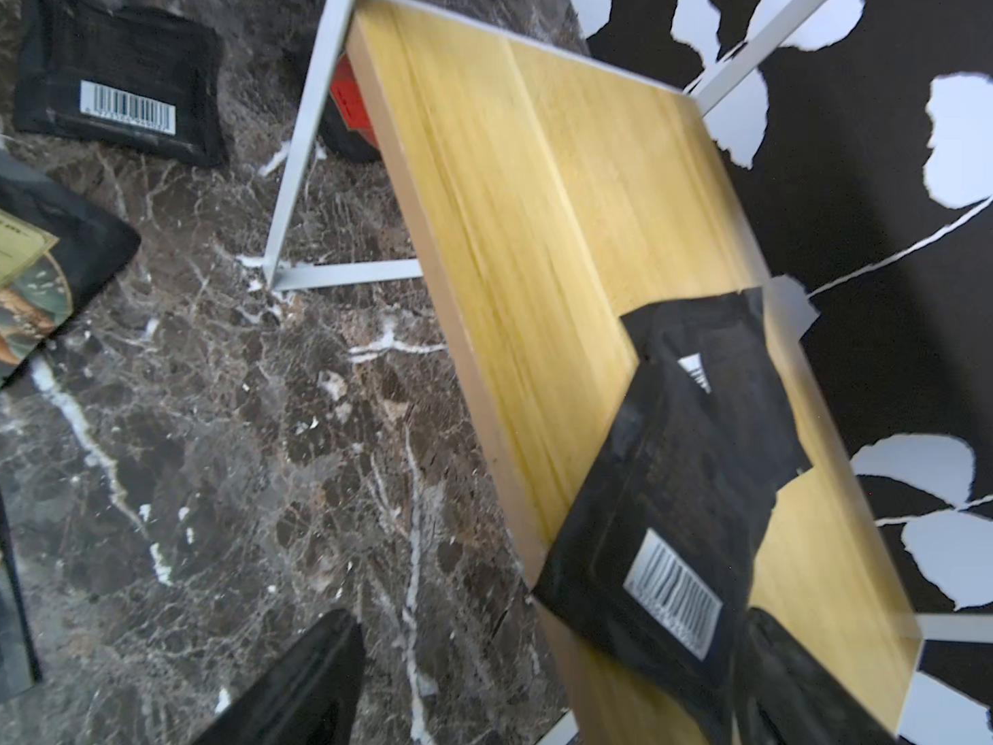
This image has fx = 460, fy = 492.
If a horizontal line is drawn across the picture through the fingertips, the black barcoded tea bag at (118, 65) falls above it.
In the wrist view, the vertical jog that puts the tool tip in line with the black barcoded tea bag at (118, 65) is 11.1 cm up.
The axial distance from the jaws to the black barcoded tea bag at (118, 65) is 20.8 cm.
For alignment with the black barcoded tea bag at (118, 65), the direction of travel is left.
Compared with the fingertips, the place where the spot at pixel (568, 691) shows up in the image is lower.
